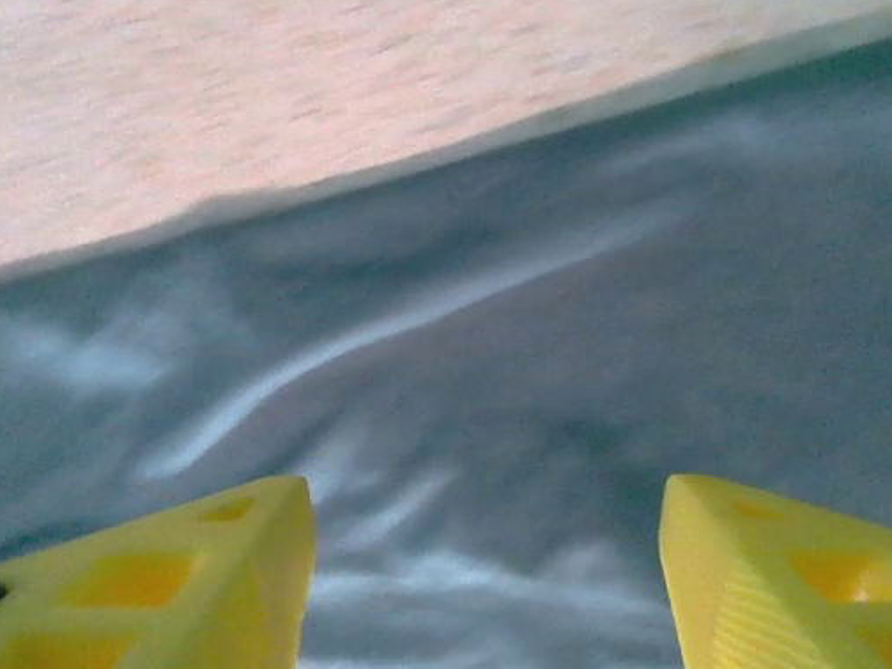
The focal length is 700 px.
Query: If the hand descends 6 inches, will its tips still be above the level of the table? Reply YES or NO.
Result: NO
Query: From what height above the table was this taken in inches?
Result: 6.8
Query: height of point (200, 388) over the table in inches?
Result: 0.0
